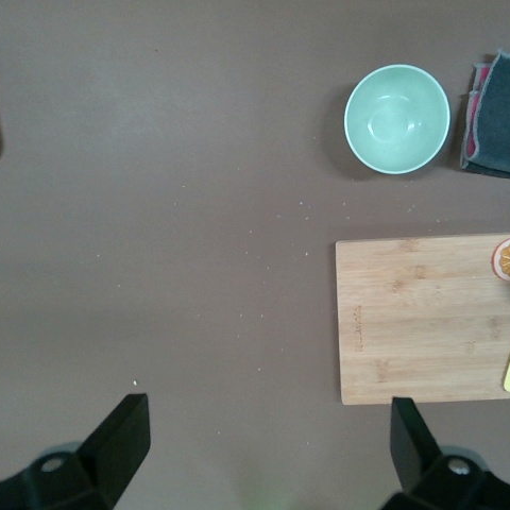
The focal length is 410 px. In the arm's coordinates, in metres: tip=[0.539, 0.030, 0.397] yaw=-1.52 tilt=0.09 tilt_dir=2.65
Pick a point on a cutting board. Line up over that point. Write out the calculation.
Cutting board: at (429, 318)
Where the gripper would land: (303, 245)
Error right in the image ≈ 0.170 m
Error up in the image ≈ -0.100 m
Image right, in the arm's axes = (cos(yaw), sin(yaw)) = (cos(-1.52), sin(-1.52)) = (0.051, -0.999)
Image up, in the arm's axes = (-sin(yaw), cos(yaw)) = (0.999, 0.051)
Move = error right × image right + error up × image up = 0.170 × (0.051, -0.999) + (-0.100) × (0.999, 0.051) = (-0.091, -0.175) m
New position = tip + move = (0.539, 0.030) + (-0.091, -0.175) = (0.448, -0.145) m
Length of the move = √((-0.091)² + (-0.175)²) = 0.197 m
Lined up to begin with (within 0.02 m)? 0.197 ≥ 0.02, so no
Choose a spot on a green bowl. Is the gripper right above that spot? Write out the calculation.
Green bowl: at (396, 119)
Where the gripper would land: (303, 245)
Error right in the image ≈ 0.117 m
Error up in the image ≈ 0.158 m
Image right, in the arm's axes = (cos(yaw), sin(yaw)) = (cos(-1.52), sin(-1.52)) = (0.051, -0.999)
Image up, in the arm's axes = (-sin(yaw), cos(yaw)) = (0.999, 0.051)
Move = error right × image right + error up × image up = 0.117 × (0.051, -0.999) + 0.158 × (0.999, 0.051) = (0.164, -0.109) m
New position = tip + move = (0.539, 0.030) + (0.164, -0.109) = (0.703, -0.079) m
Length of the move = √(0.164² + (-0.109)²) = 0.197 m
Lined up (within 0.02 m)? 0.197 ≥ 0.02, so no
